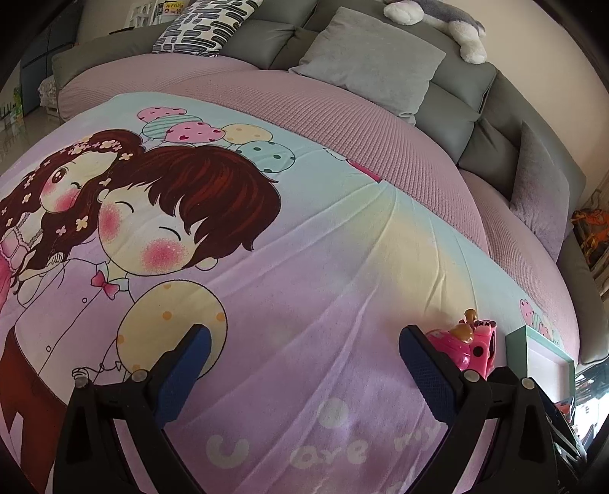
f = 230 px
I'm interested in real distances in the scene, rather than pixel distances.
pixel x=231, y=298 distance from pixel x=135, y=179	13.0 cm
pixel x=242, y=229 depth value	15.4 cm
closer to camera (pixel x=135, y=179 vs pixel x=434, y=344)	Pixel x=434, y=344
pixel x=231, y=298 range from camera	12.7 cm
